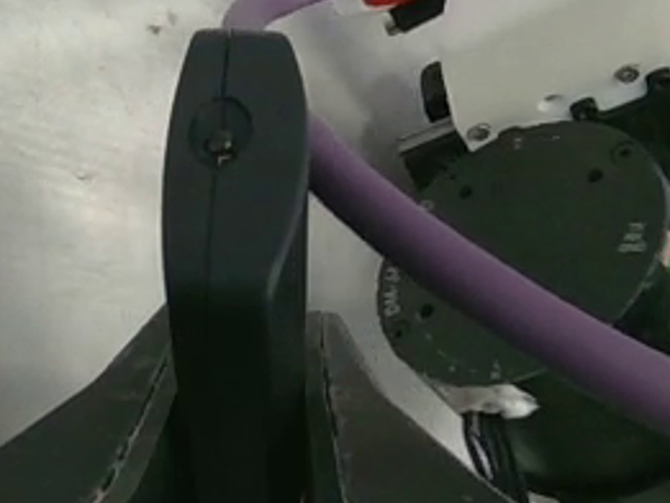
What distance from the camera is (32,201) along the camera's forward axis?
7.82 inches

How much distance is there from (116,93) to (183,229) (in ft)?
0.450

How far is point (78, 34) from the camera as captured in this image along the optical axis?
0.208 m

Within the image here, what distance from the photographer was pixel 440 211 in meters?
0.191

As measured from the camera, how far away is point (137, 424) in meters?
0.097

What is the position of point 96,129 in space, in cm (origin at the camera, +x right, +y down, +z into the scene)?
(-5.1, -2.6, 21.2)

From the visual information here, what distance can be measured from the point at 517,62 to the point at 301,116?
0.146 m

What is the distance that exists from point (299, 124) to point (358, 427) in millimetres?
29

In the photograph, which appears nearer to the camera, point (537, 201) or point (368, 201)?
point (368, 201)

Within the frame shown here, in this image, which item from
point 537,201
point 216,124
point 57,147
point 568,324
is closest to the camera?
point 216,124

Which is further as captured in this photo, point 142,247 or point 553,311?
point 142,247

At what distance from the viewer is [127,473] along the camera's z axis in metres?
0.086

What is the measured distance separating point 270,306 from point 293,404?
22 mm

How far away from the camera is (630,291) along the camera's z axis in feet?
0.528

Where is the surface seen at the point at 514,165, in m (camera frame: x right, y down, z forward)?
(0.033, -0.016, 0.187)

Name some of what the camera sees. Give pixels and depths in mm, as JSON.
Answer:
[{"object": "slim black remote control", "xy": [237, 175], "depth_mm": 90}]

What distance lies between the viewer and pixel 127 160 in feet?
0.720

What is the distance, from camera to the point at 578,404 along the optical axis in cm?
17.9
